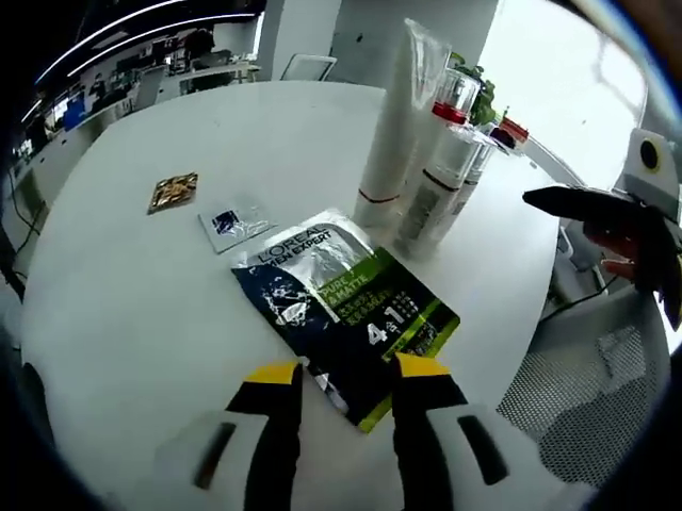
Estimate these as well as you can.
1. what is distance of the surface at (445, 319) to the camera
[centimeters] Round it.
The depth is 17 cm.
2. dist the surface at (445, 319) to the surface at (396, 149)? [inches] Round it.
It's about 6 in.
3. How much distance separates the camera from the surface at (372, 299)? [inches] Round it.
It's roughly 7 in from the lens.
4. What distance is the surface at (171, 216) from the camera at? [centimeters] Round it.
18 cm or so.
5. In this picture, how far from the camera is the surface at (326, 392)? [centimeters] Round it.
Roughly 12 cm.
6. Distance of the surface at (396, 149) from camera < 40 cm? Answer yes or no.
yes
